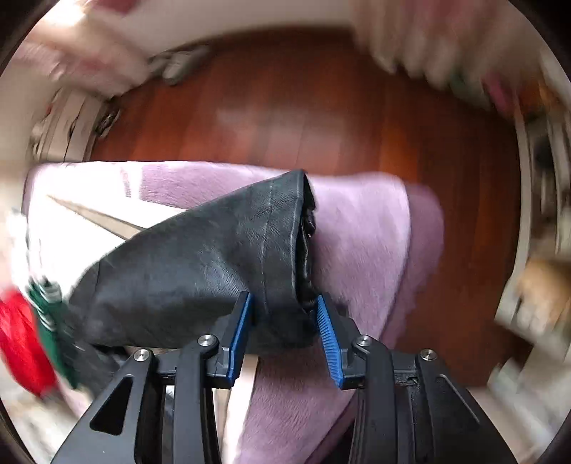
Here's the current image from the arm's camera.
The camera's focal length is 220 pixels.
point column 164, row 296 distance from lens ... 11 centimeters
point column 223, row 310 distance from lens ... 11 centimeters
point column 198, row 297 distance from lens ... 10 centimeters
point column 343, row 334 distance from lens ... 7 centimeters
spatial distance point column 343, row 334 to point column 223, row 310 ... 6 centimeters
